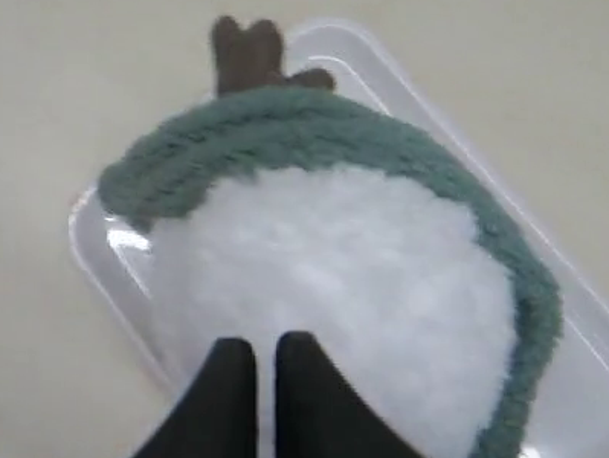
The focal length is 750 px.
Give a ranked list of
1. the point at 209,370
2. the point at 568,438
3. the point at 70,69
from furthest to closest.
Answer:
the point at 70,69 > the point at 568,438 > the point at 209,370

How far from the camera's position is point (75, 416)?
1.206 feet

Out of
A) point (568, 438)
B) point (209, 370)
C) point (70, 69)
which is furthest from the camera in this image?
point (70, 69)

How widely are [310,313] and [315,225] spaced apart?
24mm

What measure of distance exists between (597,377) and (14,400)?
281 mm

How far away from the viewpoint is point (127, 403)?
1.210ft

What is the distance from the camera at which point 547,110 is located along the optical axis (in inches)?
15.51

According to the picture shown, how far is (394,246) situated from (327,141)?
3.6 centimetres

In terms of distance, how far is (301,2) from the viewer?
0.405 meters

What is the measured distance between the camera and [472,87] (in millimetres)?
396

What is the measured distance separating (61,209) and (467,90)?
22.0 cm

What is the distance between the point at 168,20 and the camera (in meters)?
0.405

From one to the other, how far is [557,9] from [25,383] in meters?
0.333

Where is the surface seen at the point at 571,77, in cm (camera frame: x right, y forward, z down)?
(13.4, 39.7, -7.7)

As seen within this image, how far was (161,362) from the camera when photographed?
371 mm

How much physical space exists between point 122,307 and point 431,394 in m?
0.217

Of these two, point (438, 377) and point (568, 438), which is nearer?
point (438, 377)

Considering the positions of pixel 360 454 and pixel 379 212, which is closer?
pixel 360 454

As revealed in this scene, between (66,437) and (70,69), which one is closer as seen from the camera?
(66,437)

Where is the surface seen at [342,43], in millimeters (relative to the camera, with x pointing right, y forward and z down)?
(20, 396, -97)

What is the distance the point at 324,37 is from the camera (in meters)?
0.395

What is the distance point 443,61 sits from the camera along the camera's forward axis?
0.399 meters

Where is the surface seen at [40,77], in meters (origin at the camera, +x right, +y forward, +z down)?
(-0.144, 0.400, -0.083)
